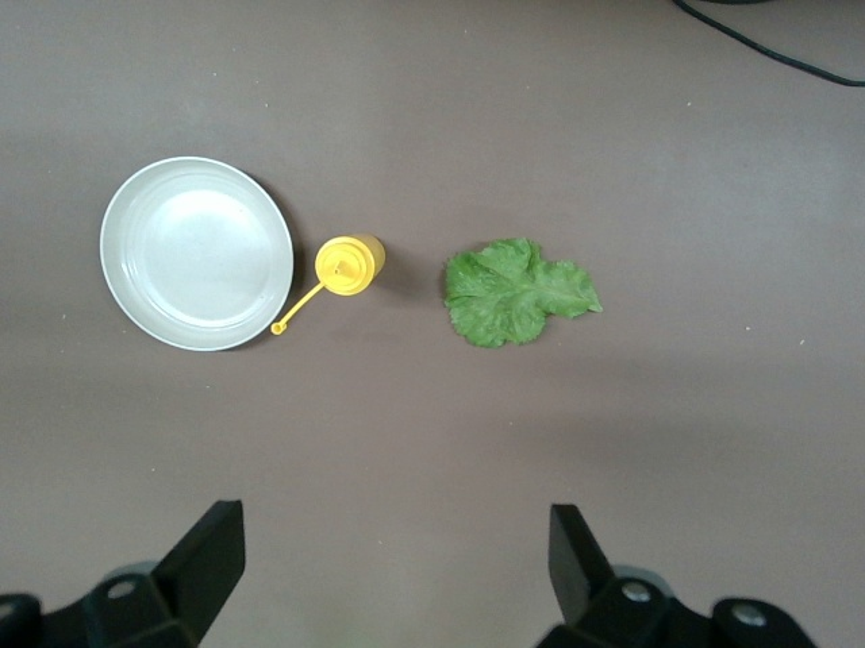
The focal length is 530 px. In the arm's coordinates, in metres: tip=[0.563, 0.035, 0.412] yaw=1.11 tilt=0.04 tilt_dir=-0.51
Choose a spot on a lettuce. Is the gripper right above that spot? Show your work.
Lettuce: pixel (519, 290)
Spot straight below the gripper: (423, 321)
Offset right in the image ≈ 0.103 m
Offset up in the image ≈ 0.032 m
Image right, in the arm's axes = (cos(yaw), sin(yaw)) = (cos(1.11), sin(1.11)) = (0.445, 0.896)
Image up, in the arm's axes = (-sin(yaw), cos(yaw)) = (-0.896, 0.445)
Move = offset right × image right + offset up × image up = 0.103 × (0.445, 0.896) + 0.032 × (-0.896, 0.445) = (0.017, 0.107) m
New position = tip + move = (0.563, 0.035) + (0.017, 0.107) = (0.580, 0.142) m
Length of the move = √(0.017² + 0.107²) = 0.108 m
Lined up (within 0.02 m)? 0.108 ≥ 0.02, so no
